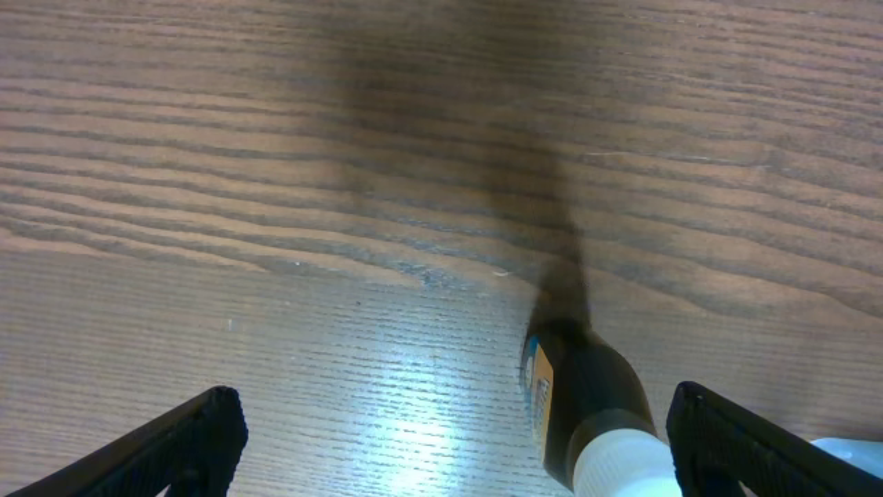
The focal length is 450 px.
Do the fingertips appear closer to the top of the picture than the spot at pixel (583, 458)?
Yes.
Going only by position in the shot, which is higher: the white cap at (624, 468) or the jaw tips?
The jaw tips are higher in the shot.
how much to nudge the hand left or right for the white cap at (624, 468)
It's 43 millimetres right.
